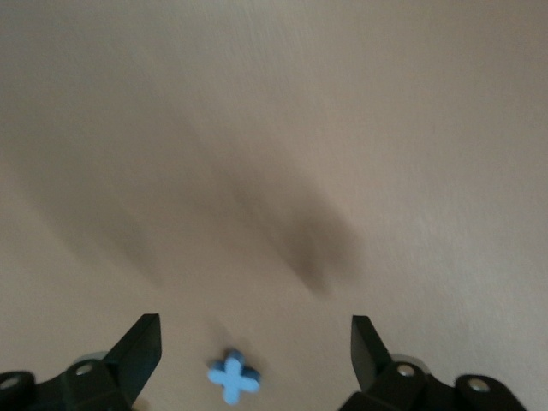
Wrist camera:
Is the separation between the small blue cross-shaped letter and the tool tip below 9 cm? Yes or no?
yes
